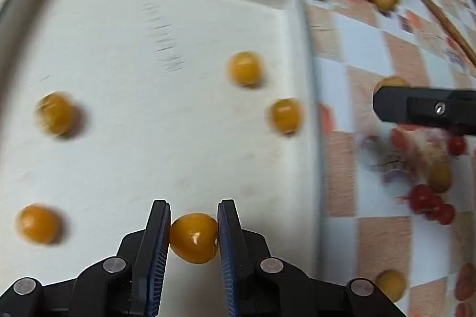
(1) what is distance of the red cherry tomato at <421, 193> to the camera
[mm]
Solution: 181 millimetres or so.
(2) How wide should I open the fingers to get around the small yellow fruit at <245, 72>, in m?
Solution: Looks like 0.021 metres.
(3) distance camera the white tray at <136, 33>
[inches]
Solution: Roughly 7.7 inches from the viewpoint.
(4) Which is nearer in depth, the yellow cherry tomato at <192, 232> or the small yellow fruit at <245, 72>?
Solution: That's the yellow cherry tomato.
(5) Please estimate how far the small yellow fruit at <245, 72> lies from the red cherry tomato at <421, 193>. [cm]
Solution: Roughly 17.2 centimetres.
